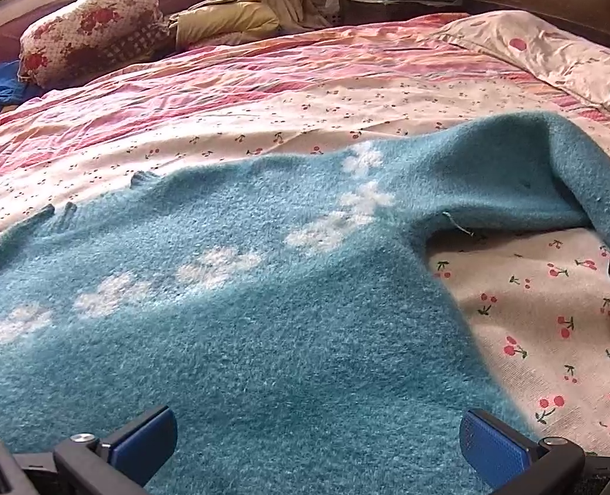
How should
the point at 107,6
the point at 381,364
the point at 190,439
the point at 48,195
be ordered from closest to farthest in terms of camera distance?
the point at 190,439 → the point at 381,364 → the point at 48,195 → the point at 107,6

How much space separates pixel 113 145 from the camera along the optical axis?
0.55m

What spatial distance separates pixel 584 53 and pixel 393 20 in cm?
83.2

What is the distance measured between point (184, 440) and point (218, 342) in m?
0.06

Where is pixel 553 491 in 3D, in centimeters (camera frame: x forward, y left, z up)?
(6.6, -4.9, -4.6)

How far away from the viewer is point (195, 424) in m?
0.18

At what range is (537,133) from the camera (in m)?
0.34

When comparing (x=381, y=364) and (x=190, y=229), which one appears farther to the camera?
(x=190, y=229)

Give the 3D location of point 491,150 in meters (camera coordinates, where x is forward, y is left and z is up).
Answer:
(0.343, -0.157, 0.087)

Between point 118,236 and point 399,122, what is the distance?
33.5cm

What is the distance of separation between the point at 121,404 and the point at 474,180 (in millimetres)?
290

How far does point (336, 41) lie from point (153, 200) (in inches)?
28.89

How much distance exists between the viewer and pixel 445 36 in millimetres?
934

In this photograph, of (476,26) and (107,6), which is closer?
(476,26)

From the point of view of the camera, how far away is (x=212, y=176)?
0.37 m

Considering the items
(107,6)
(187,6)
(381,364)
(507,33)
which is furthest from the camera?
(187,6)

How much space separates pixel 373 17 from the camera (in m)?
1.46

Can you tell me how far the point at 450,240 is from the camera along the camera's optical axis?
0.964 feet

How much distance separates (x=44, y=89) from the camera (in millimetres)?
1368

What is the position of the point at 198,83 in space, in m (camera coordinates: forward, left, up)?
(0.726, 0.188, 0.295)

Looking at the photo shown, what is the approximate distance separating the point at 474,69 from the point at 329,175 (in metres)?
0.57

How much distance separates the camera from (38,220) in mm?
366

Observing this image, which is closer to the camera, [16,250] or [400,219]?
[400,219]
